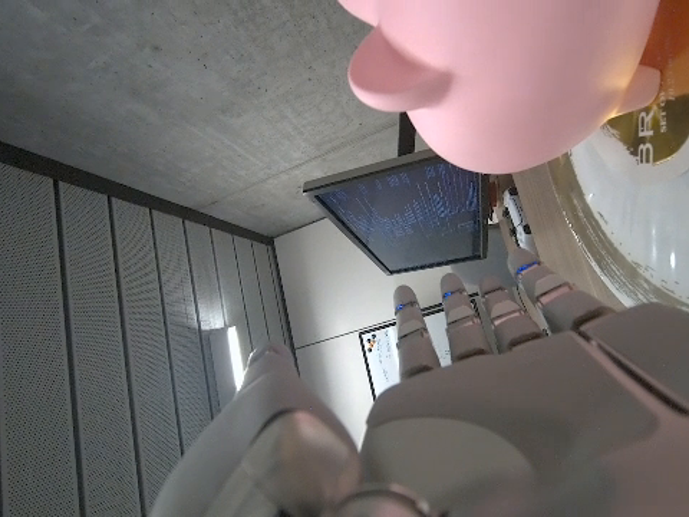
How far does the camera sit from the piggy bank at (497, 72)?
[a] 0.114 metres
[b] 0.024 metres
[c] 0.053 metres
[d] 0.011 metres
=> a
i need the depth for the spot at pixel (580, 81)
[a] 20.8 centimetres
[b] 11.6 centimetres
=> b
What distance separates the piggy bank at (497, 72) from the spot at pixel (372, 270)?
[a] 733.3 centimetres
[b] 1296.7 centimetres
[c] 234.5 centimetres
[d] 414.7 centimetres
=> c
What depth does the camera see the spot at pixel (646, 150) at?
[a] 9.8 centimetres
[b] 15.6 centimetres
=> b
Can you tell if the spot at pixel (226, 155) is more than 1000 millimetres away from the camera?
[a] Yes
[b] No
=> a
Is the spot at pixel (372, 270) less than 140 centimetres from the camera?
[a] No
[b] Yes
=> a
